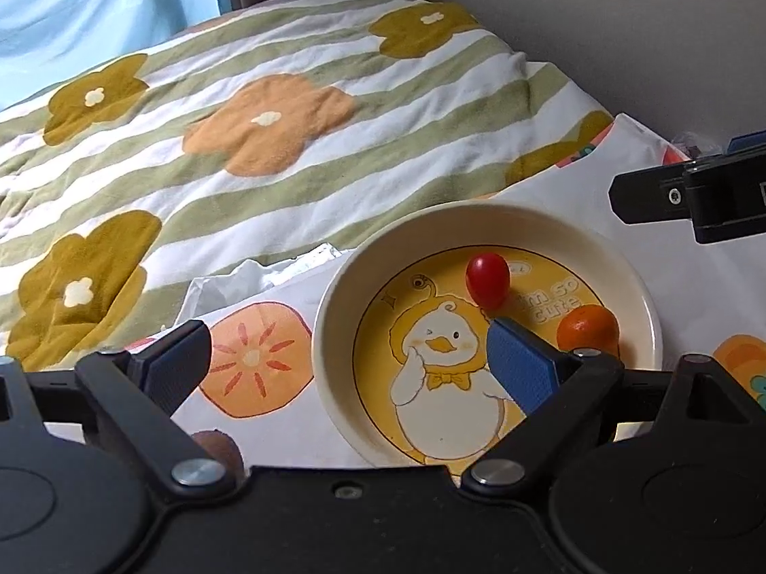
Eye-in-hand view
Would you mind estimating how wide the cherry tomato is? [cm] -> 2.8 cm, roughly.
What's the z-distance of the cherry tomato from the camera? [cm] -> Estimated at 30.3 cm.
Whats the length of the cherry tomato
[cm] -> Looks like 4.0 cm.
Along the viewing direction, how far away is the duck bowl? [cm] -> About 27.0 cm.
